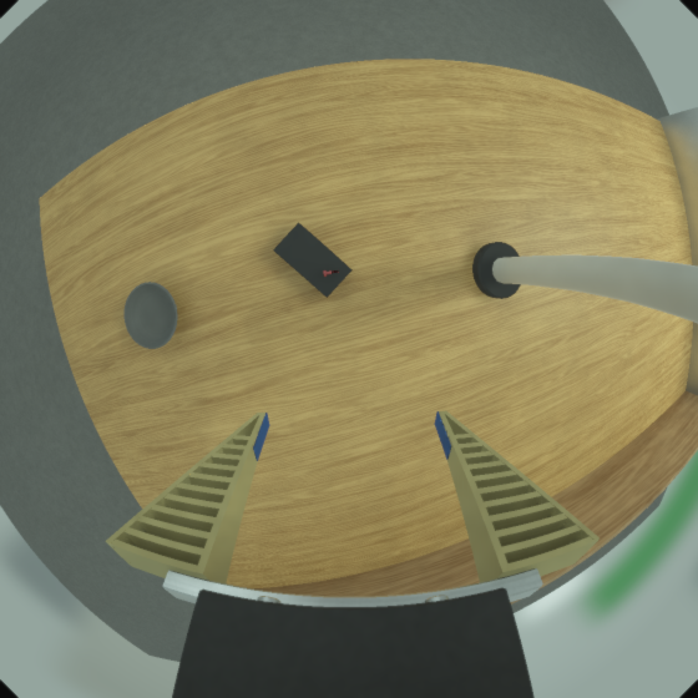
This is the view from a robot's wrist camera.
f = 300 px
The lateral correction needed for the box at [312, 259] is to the left.
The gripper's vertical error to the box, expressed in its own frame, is 0.020 metres up.
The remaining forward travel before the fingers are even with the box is 0.295 metres.
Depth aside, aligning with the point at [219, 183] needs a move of 0.189 metres to the left and 0.138 metres up.
